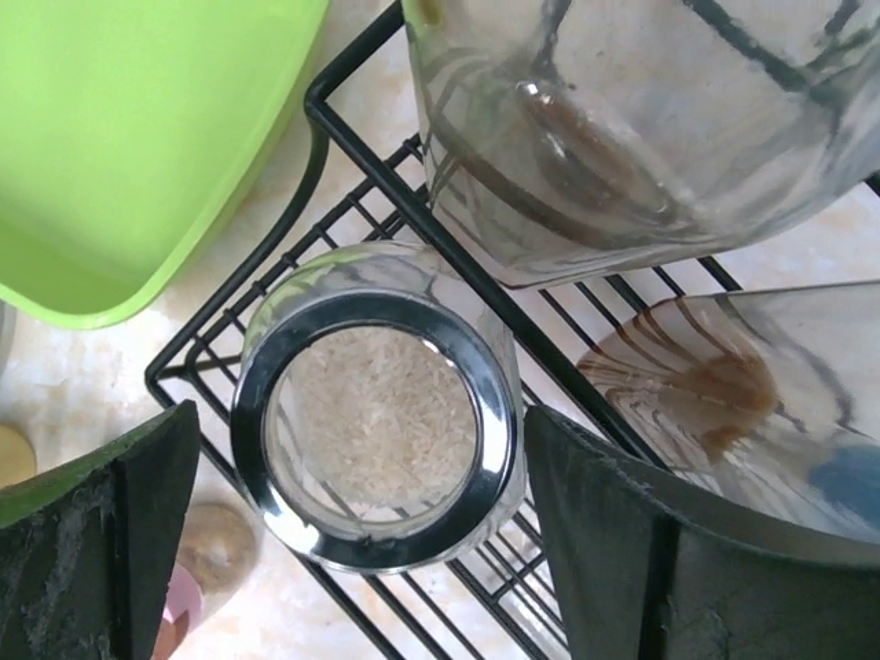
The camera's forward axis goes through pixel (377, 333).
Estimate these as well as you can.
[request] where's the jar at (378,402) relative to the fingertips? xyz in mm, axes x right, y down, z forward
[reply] 4, -4, -4
